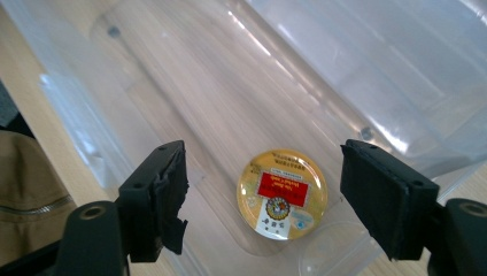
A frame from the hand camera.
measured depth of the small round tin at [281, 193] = 0.191 m
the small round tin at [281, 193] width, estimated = 0.068 m
